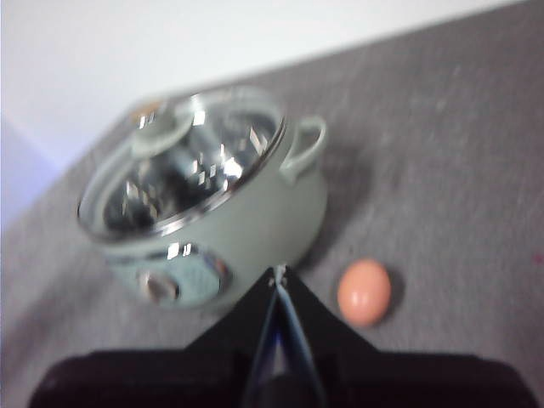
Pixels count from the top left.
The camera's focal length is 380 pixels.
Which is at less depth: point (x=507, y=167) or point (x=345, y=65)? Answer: Point (x=507, y=167)
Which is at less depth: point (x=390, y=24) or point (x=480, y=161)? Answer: Point (x=480, y=161)
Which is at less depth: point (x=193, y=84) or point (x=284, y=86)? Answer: Point (x=284, y=86)
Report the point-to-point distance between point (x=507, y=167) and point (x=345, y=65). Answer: Approximately 40.7 cm
